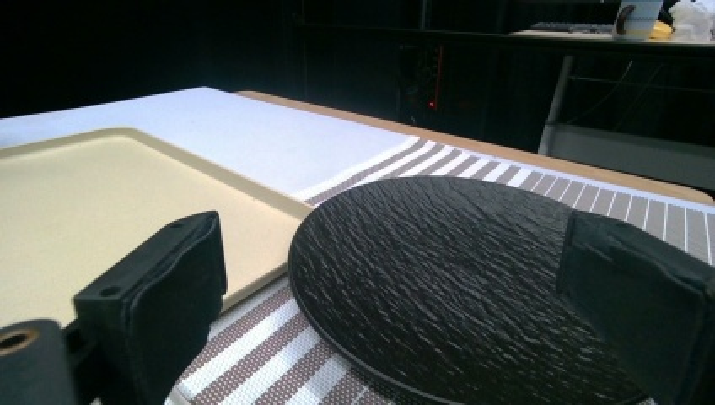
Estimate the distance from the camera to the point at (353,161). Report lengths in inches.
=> 15.6 inches.
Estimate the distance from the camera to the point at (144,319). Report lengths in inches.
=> 2.4 inches.
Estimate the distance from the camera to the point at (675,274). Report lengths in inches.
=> 2.5 inches.
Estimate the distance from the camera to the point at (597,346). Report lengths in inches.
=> 6.8 inches.
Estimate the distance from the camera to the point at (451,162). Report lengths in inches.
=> 15.6 inches.
